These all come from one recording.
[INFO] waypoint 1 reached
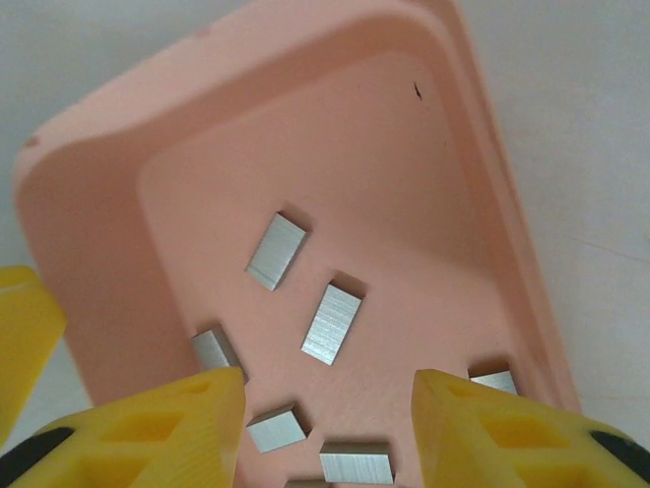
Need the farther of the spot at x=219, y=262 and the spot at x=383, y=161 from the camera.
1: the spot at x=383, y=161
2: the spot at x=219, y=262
2: the spot at x=219, y=262
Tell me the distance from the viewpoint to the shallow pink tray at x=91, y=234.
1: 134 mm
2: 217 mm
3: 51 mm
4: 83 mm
1: 134 mm
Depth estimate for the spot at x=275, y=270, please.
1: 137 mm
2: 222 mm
1: 137 mm
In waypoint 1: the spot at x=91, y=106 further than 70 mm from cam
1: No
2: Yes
2: Yes
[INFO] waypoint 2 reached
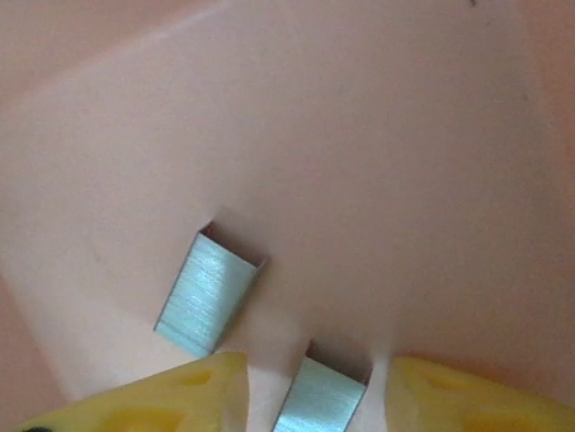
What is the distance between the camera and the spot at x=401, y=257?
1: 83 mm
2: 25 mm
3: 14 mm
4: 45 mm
1: 83 mm
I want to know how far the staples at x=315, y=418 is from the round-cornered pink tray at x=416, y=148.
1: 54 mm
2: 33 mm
1: 54 mm
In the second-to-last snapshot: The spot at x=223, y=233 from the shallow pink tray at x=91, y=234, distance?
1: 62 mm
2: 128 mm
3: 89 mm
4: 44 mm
4: 44 mm
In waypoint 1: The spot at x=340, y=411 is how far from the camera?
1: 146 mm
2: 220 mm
1: 146 mm
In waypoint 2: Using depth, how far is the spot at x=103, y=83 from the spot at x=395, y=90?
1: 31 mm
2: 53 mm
2: 53 mm
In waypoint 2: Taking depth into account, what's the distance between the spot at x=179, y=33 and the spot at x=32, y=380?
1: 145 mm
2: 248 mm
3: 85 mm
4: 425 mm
3: 85 mm
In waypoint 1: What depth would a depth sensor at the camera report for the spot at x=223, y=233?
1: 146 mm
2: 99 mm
1: 146 mm
